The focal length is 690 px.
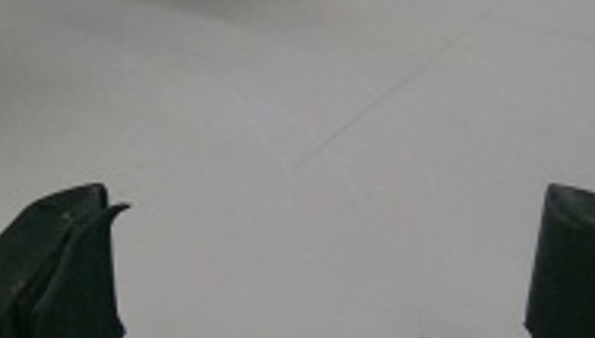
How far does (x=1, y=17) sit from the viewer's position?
0.384 m

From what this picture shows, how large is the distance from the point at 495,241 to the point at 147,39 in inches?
8.19

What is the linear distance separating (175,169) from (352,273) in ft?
0.274

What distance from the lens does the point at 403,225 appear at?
209mm

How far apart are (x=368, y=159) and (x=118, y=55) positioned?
0.151 meters

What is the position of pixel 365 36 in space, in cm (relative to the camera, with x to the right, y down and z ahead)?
(3.0, -5.9, 31.3)

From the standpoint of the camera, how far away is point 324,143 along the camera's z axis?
24.9 centimetres

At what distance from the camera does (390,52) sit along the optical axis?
0.981 feet

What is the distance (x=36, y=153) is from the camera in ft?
0.869

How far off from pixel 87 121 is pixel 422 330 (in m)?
0.169

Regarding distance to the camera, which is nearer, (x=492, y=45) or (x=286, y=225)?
(x=286, y=225)

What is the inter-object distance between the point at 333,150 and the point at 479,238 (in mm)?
65

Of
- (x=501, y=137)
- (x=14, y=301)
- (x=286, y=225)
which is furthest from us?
(x=501, y=137)

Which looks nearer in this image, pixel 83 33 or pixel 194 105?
pixel 194 105

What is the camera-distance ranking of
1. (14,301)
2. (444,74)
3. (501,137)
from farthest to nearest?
(444,74)
(501,137)
(14,301)

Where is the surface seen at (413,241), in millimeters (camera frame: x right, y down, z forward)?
(34, 22, 202)

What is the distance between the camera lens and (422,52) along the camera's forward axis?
296 mm

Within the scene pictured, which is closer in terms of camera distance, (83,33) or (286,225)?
(286,225)

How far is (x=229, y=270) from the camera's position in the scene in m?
0.200

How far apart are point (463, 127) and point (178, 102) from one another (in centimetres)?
11.5

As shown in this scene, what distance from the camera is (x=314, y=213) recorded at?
0.218m

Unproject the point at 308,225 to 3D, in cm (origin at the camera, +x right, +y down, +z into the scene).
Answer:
(0.3, 1.8, 21.3)

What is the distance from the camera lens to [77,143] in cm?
26.7
